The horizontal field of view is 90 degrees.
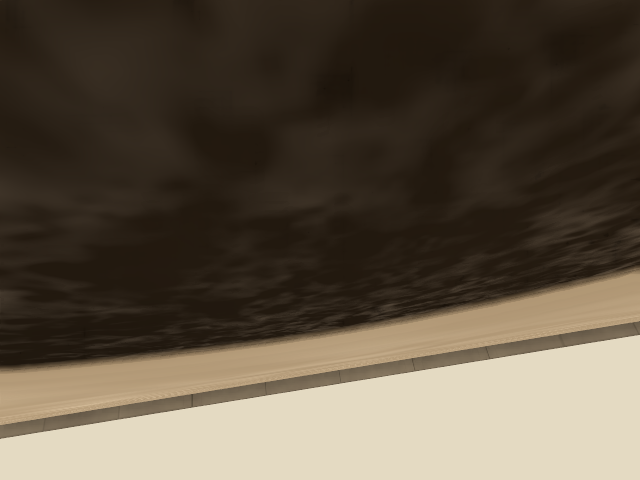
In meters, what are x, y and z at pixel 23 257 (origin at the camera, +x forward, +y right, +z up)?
(0.153, -0.143, -0.008)

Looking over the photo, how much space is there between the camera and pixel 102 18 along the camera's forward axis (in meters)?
0.064

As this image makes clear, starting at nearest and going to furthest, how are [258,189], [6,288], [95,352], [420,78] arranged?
[420,78], [258,189], [6,288], [95,352]

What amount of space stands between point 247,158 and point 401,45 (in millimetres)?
59

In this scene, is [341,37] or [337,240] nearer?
[341,37]

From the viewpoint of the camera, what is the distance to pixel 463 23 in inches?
3.03

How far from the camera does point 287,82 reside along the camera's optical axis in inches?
3.34

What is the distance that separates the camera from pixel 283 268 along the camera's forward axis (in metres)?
0.226

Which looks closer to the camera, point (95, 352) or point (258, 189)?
point (258, 189)

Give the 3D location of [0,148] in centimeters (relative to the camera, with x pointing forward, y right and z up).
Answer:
(9.1, -9.1, 2.6)

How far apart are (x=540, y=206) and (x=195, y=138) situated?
0.641ft

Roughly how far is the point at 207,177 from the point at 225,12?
60 millimetres

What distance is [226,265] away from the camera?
0.204 m

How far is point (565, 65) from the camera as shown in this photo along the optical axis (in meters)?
0.094

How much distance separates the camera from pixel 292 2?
0.067m

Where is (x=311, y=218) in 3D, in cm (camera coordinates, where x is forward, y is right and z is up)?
(16.1, -0.4, 1.1)

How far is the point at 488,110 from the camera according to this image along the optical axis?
10.7 centimetres

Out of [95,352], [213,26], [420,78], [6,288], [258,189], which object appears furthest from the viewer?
[95,352]

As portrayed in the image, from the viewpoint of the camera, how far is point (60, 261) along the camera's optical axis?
16.3 cm

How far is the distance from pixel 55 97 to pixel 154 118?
2.2 cm

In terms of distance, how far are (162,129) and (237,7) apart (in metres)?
0.043

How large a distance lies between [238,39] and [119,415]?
63.61 inches
